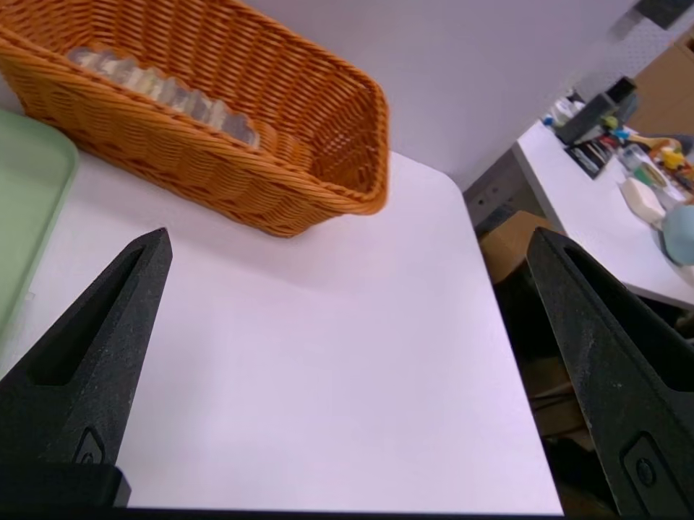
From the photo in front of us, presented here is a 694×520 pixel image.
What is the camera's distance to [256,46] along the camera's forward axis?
16.34 inches

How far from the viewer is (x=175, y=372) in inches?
10.75

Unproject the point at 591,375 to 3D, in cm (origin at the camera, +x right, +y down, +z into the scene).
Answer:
(4.7, 2.2, 9.4)

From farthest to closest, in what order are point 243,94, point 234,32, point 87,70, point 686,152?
point 686,152, point 243,94, point 234,32, point 87,70

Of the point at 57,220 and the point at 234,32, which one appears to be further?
the point at 234,32

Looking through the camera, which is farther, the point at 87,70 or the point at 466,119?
the point at 466,119

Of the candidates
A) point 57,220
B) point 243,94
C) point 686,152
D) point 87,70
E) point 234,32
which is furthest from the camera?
point 686,152

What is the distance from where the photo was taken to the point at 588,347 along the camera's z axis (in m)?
0.095

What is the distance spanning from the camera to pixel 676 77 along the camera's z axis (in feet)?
7.734

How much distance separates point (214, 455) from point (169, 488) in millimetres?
29

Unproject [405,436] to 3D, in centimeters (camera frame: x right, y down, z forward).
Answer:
(4.1, 12.5, 33.4)

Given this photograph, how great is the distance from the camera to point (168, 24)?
39.8 centimetres

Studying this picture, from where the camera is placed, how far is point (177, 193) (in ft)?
1.147

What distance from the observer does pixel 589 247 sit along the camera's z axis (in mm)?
691

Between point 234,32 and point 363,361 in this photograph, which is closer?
point 363,361

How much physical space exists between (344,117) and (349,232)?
0.109 meters

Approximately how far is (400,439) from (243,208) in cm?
20.3

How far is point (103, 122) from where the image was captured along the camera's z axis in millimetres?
293

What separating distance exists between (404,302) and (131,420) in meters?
0.244

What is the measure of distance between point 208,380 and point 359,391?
4.34 inches

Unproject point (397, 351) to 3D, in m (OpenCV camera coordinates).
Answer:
(0.039, 0.073, 0.378)

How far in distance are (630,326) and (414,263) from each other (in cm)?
36.5

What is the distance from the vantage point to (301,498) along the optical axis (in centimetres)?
26.9
